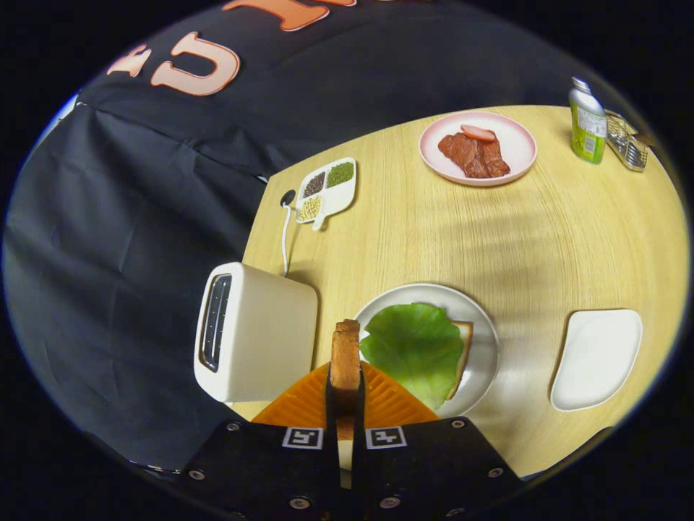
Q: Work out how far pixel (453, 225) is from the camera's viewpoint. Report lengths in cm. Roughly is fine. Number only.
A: 31
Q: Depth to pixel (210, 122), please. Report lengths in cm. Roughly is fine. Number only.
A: 62
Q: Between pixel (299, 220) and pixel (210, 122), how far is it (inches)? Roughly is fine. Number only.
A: 25
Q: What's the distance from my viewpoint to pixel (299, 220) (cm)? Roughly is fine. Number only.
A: 49
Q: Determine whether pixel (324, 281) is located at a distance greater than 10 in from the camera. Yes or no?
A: yes
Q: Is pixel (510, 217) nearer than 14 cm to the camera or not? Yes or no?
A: no
